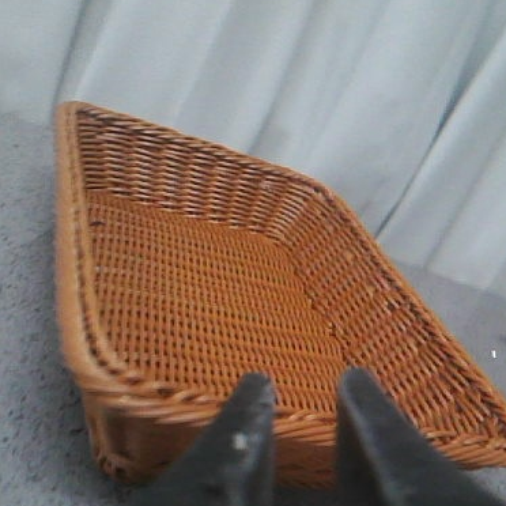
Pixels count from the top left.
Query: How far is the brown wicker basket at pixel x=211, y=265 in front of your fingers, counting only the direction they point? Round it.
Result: 14 in.
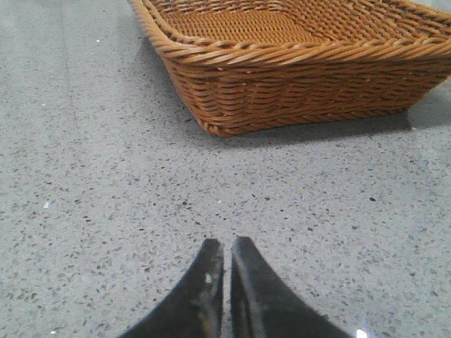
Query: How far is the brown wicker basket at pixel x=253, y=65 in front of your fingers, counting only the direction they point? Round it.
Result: 4 in.
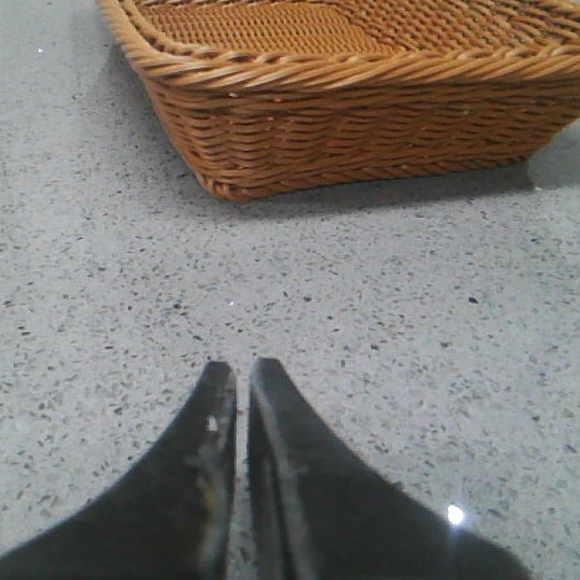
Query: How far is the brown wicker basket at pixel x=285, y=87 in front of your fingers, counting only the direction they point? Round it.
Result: 4 in.
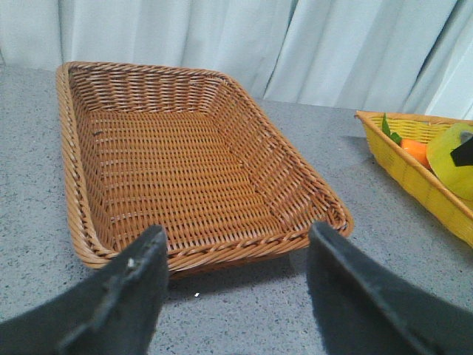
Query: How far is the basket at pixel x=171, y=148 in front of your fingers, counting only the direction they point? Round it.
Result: 13 in.
